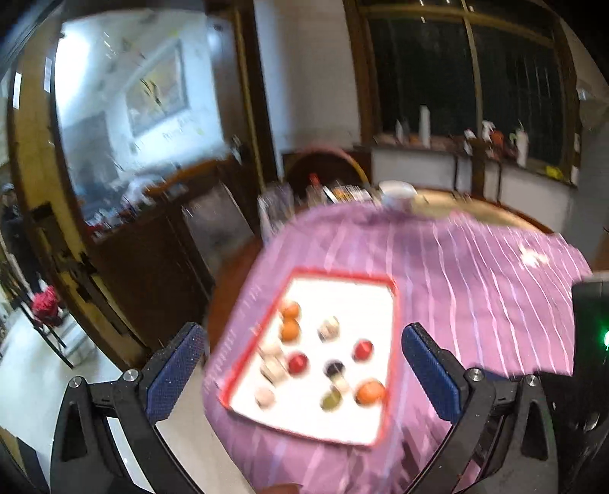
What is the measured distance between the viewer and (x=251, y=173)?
1630 millimetres

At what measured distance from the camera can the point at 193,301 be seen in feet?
4.065

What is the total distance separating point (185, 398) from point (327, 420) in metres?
1.120

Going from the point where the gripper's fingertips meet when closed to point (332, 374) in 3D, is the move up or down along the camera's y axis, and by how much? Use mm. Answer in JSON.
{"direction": "down", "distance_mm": 123}

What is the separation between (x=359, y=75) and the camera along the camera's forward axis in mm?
1297

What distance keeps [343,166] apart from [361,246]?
4.706 feet

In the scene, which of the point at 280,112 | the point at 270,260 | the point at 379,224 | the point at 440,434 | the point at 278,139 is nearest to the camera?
the point at 440,434

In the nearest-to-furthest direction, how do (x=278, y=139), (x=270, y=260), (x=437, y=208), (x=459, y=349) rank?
1. (x=459, y=349)
2. (x=270, y=260)
3. (x=437, y=208)
4. (x=278, y=139)

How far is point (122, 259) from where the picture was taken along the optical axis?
0.859 meters

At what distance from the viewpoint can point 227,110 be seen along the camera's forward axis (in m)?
1.414

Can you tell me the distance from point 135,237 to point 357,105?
65.72 inches

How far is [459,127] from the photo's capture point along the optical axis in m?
1.242

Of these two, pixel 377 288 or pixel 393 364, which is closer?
pixel 393 364

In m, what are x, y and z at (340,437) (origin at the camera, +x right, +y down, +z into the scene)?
(0.044, 0.218, 0.215)

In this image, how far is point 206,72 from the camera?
134.6 centimetres

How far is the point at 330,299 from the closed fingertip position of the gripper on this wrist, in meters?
0.300

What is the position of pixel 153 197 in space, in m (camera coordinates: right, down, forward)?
(-0.443, -0.172, 0.573)

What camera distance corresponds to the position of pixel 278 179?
1919mm

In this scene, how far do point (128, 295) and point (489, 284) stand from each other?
1.384 metres

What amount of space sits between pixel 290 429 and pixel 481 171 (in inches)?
67.64

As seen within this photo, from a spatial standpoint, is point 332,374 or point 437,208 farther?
point 437,208

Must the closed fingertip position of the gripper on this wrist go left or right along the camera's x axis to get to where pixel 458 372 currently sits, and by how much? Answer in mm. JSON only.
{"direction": "right", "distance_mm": 56}

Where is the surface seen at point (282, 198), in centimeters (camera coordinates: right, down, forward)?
(-6.2, -17.3, 68.8)

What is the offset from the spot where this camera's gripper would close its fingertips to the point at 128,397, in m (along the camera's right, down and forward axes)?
(-0.056, 0.011, -0.082)

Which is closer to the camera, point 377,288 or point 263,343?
point 263,343

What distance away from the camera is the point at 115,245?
816 millimetres

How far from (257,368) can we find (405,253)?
0.400m
